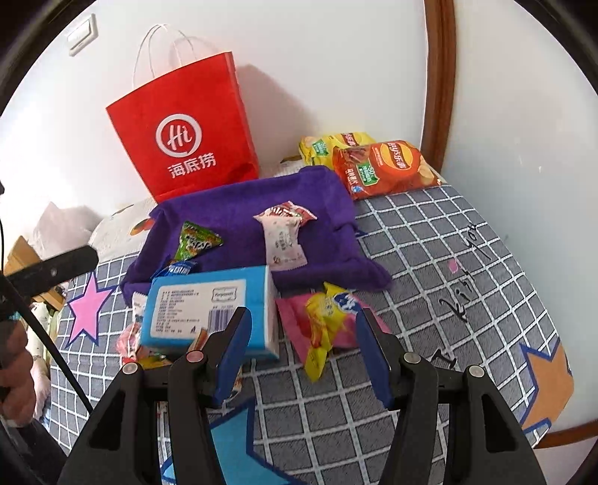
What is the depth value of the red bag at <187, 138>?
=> 12.5 inches
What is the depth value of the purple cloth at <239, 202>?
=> 15.7 inches
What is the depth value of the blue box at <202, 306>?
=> 8.5 inches
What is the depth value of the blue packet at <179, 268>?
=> 11.4 inches
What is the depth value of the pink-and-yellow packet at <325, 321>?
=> 7.6 inches
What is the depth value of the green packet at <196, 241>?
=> 12.1 inches
